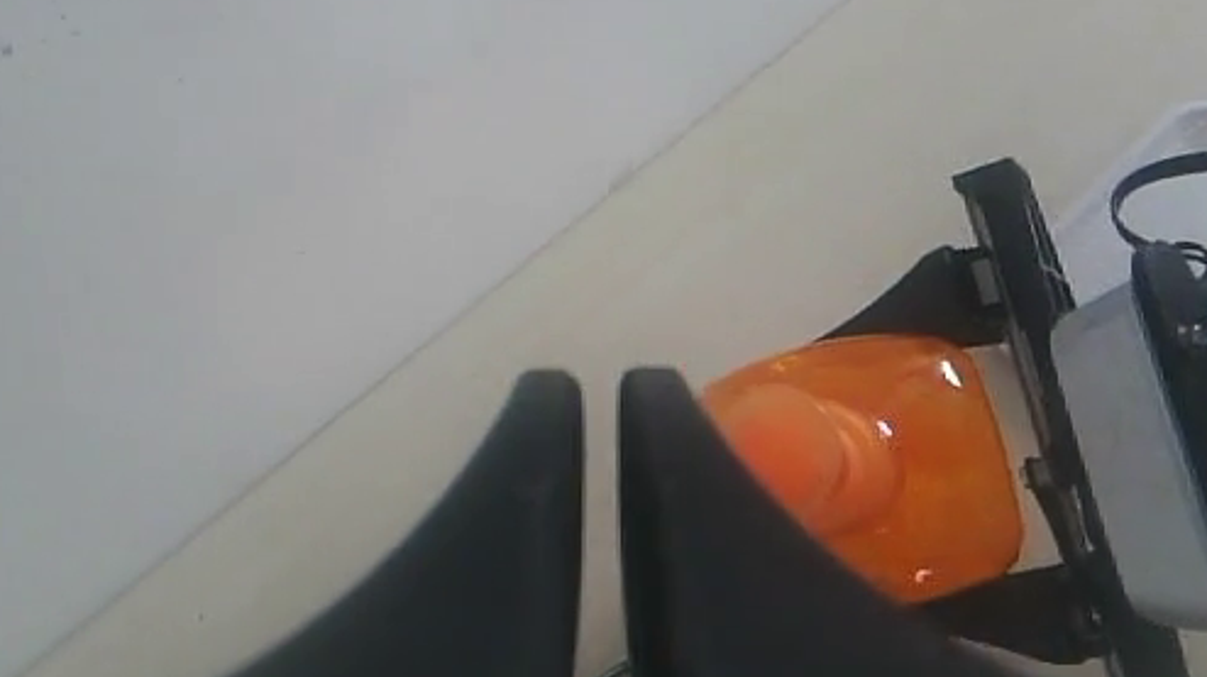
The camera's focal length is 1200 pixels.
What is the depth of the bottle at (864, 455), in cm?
33.3
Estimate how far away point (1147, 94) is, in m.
0.657
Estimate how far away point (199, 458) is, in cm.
58.7
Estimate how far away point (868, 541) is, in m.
0.321
